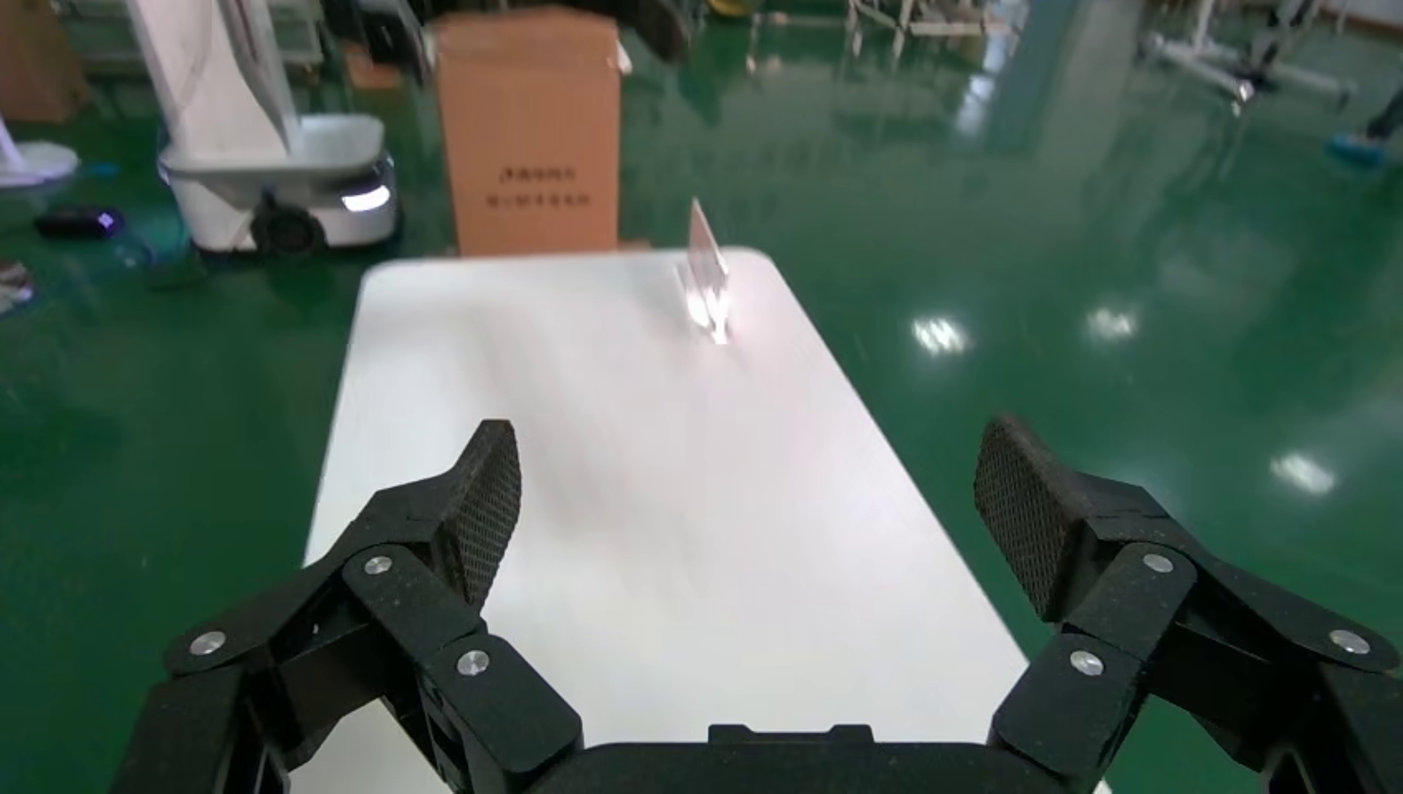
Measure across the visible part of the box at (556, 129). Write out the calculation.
Actual span ≈ 35.7 cm
Endpoints: (444, 133), (619, 127)
Span in pixels = sqrt((619 - 444)^2 + (133 - 127)^2) = 175 px
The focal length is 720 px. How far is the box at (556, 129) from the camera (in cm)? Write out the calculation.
Distance = focal length * actual span / span in pixels = 720 * 35.7 / 175 = 146.9 cm
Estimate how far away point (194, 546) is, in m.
1.191
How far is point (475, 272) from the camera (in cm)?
94.4
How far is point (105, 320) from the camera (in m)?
1.686
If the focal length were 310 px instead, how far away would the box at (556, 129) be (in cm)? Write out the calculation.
Distance = focal length * actual span / span in pixels = 310 * 35.7 / 175 = 63.2 cm
